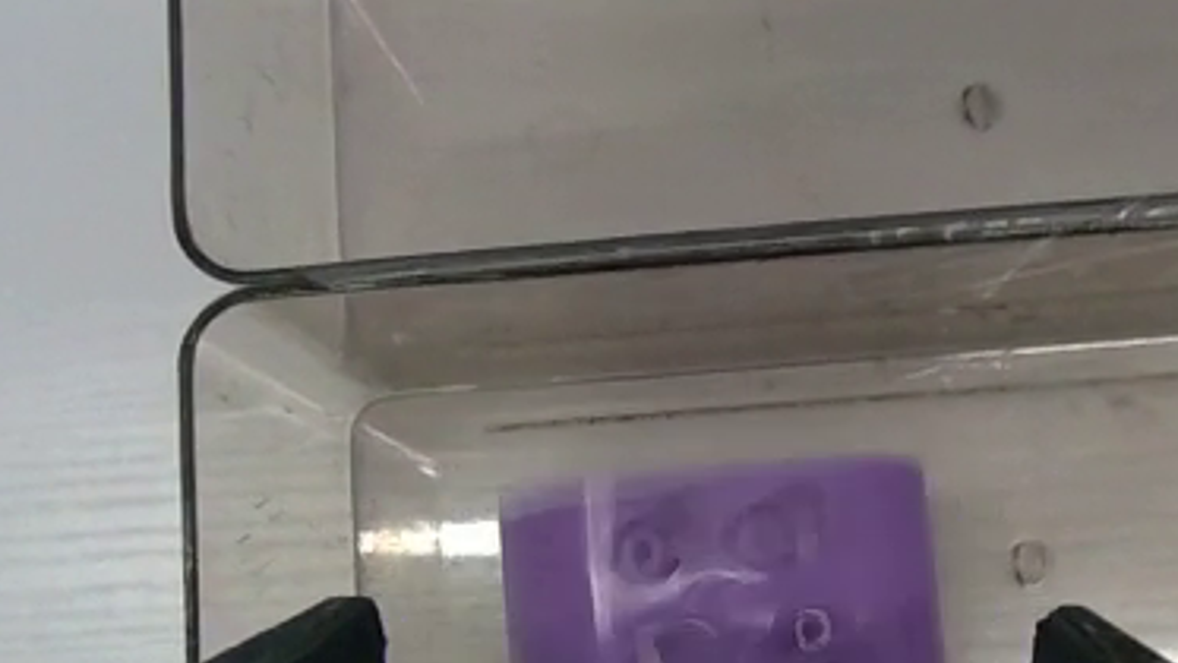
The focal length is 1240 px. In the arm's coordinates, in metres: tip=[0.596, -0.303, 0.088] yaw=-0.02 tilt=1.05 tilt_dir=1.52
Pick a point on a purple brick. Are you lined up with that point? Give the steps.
Purple brick: pixel (731, 588)
Going straight down, the gripper lands at: (693, 646)
Offset right in the picture ≈ 0.006 m
Offset up in the picture ≈ 0.010 m
Picture right, in the arm's axes = (cos(yaw), sin(yaw)) = (cos(-0.02), sin(-0.02)) = (1.000, -0.020)
Picture up, in the arm's axes = (-sin(yaw), cos(yaw)) = (0.020, 1.000)
Move = offset right * picture right + offset up * picture up = 0.006 * (1.000, -0.020) + 0.010 * (0.020, 1.000) = (0.006, 0.010) m
Goal = tip + move = (0.596, -0.303) + (0.006, 0.010) = (0.602, -0.293) m
Length of the move = sqrt(0.006^2 + 0.010^2) = 0.012 m
Lined up (within 0.02 m)? 0.012 < 0.02, so yes
